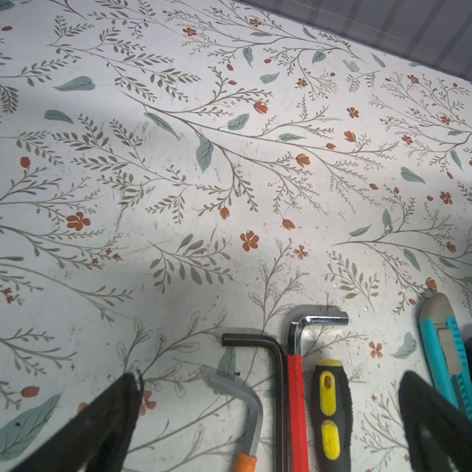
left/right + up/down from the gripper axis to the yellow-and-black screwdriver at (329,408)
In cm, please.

right by 3.9; down by 7.7

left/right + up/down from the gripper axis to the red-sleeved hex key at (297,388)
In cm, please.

right by 2.1; down by 7.8

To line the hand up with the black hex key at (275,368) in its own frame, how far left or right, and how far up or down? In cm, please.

right by 0.7; down by 7.2

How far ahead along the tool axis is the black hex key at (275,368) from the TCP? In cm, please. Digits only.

6.5

